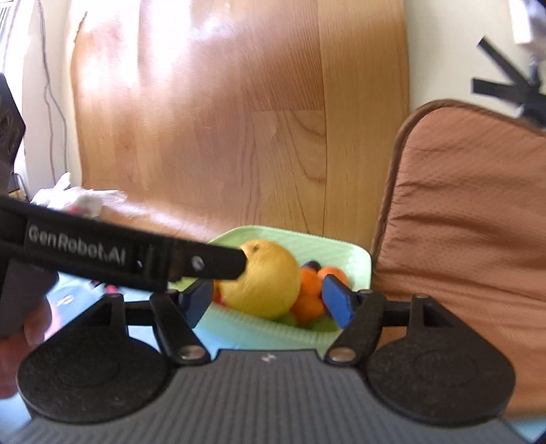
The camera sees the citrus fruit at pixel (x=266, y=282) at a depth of 18.3 cm.
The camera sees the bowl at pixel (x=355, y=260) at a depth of 27.2 cm.
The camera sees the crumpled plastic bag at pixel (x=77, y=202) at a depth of 40.0 cm.
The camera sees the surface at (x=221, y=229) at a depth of 38.0 cm.
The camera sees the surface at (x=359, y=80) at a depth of 21.4 cm.
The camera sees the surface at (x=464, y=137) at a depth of 18.2 cm.
